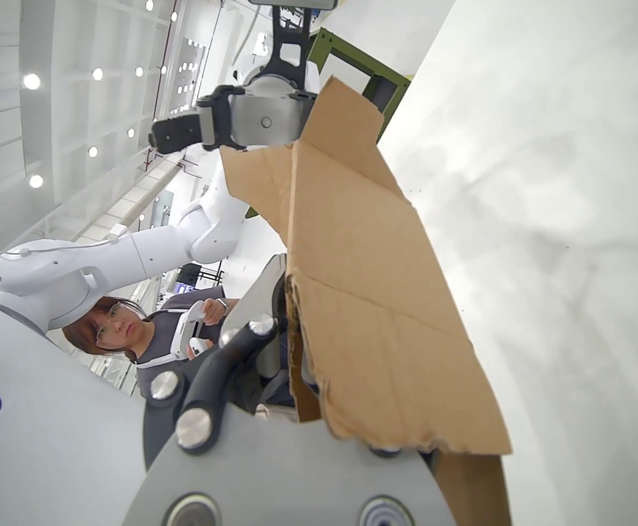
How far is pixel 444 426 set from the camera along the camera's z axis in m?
0.067

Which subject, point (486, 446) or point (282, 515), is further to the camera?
point (486, 446)

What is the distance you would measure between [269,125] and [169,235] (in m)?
0.335

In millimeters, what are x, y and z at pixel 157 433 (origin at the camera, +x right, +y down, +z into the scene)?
(-40, 43, 60)

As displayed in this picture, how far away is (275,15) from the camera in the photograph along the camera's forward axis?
190 millimetres

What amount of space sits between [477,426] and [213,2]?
851.9 cm

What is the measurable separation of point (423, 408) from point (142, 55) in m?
7.657

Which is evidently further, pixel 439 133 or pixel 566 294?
pixel 439 133

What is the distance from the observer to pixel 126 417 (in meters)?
0.293

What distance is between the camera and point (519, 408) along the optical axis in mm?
229

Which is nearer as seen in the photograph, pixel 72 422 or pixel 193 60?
pixel 72 422

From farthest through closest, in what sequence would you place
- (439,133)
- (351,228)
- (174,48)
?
(174,48) → (439,133) → (351,228)

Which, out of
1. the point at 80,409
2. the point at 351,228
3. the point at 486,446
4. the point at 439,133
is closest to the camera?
the point at 486,446

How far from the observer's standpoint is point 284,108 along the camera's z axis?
190 millimetres

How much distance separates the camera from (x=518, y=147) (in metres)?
0.281

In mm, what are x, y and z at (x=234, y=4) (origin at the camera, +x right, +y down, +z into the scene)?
(-1938, -6019, 5136)

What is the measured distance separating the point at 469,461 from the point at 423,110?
1.712 feet

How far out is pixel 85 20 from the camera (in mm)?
3265

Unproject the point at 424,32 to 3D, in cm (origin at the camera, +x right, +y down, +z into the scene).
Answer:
(69.8, -150.3, 153.2)

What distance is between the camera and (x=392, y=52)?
186.2cm

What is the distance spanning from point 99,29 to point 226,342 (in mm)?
6605

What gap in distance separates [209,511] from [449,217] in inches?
14.92

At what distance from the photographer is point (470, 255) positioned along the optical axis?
31.1cm
